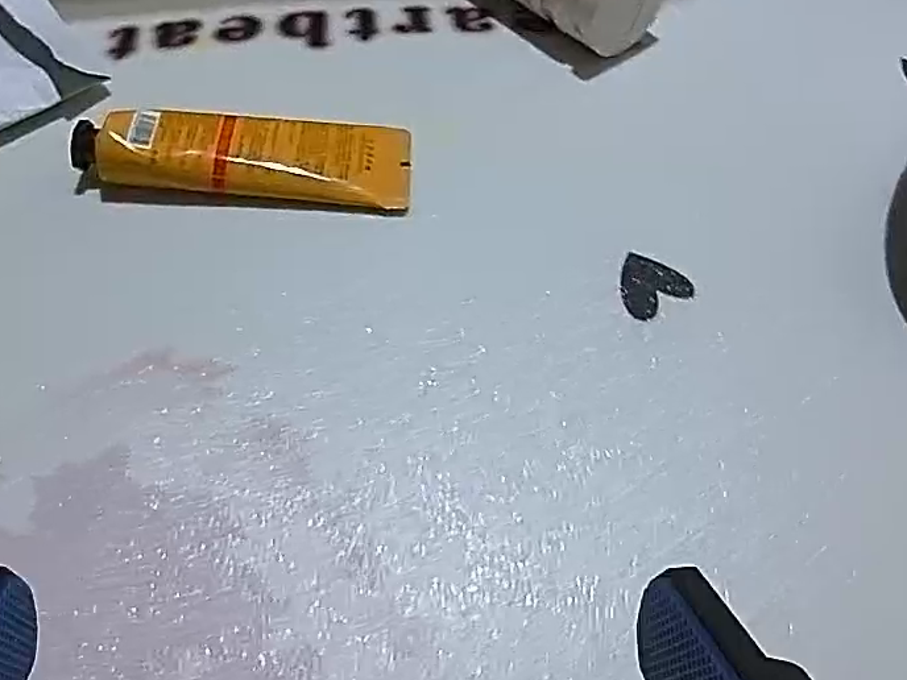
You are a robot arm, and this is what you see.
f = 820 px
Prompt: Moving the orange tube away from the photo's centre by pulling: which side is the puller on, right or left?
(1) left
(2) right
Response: 1

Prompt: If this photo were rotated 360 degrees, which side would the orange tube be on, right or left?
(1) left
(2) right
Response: 1

